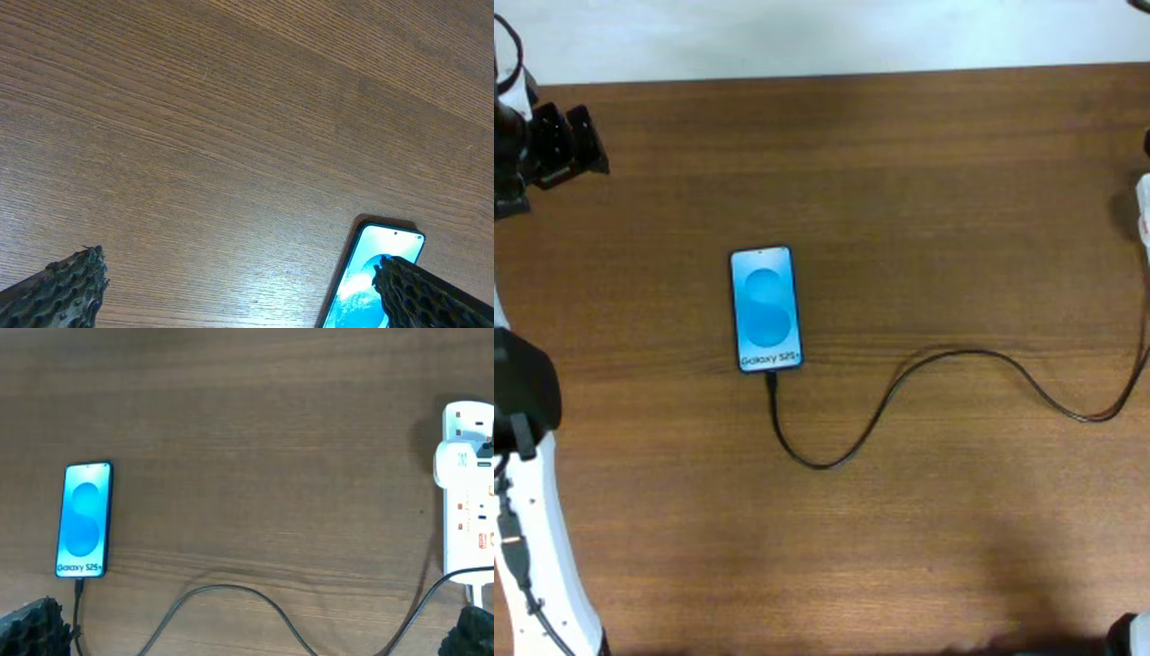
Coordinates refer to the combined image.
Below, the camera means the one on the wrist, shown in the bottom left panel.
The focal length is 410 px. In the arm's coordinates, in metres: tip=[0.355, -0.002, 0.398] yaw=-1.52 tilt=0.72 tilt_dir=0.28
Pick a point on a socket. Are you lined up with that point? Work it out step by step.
Socket: at (478, 493)
Spot straight below the gripper: (330, 592)
Gap right in the image ≈ 0.167 m
Gap up in the image ≈ 0.108 m
Image right, in the arm's axes = (cos(yaw), sin(yaw)) = (cos(-1.52), sin(-1.52)) = (0.051, -0.999)
Image up, in the arm's axes = (-sin(yaw), cos(yaw)) = (0.999, 0.051)
Move = gap right × image right + gap up × image up = 0.167 × (0.051, -0.999) + 0.108 × (0.999, 0.051) = (0.116, -0.161) m
Goal = tip + move = (0.355, -0.002) + (0.116, -0.161) = (0.471, -0.163) m
Length of the move = √(0.116² + (-0.161)²) = 0.198 m
Lined up (within 0.02 m)? 0.198 ≥ 0.02, so no
